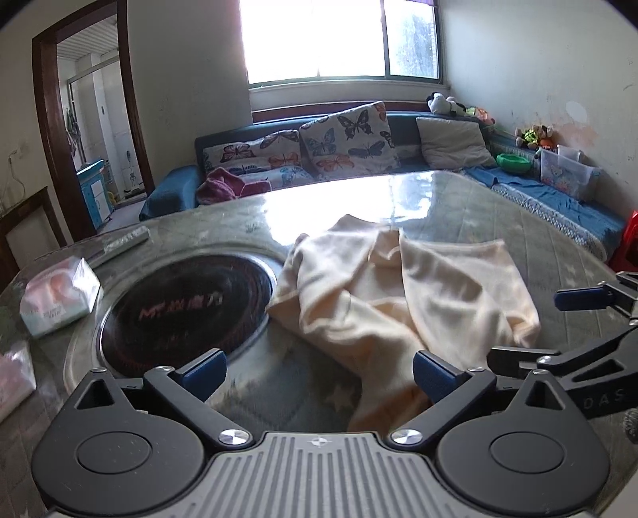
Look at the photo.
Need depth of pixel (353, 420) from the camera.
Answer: About 0.17 meters from the camera.
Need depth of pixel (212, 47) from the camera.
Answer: About 1.35 meters from the camera.
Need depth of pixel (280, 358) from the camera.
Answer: About 0.24 meters from the camera.
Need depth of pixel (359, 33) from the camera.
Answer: About 2.04 meters from the camera.
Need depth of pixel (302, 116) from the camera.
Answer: About 2.01 meters from the camera.
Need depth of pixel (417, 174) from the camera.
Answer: About 0.63 meters from the camera.
